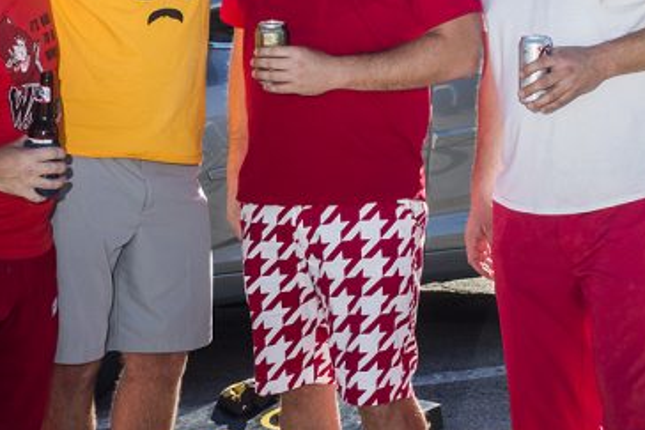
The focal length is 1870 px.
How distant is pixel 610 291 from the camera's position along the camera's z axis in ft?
13.5

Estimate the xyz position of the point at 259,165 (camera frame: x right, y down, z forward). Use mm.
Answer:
(-150, -118, 4442)

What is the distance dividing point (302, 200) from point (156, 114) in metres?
0.41

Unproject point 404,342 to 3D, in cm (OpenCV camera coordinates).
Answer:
(19, 30, 438)

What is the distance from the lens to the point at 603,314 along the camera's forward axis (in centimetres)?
413

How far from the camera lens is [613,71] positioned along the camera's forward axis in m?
4.05

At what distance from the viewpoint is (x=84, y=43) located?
4.37 metres

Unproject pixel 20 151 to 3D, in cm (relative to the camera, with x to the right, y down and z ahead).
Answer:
(-62, -13, 378)

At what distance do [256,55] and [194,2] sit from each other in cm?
44

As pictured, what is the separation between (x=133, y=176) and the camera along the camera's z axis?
175 inches

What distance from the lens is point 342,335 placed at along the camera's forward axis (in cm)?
437

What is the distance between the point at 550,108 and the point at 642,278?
0.45 meters

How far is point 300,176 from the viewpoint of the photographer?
4.38 meters

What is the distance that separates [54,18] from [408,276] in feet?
3.35

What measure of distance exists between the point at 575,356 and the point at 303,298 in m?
0.65

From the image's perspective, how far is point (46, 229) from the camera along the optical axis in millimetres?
4135

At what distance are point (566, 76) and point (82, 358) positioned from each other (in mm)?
1314

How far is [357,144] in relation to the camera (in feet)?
14.2
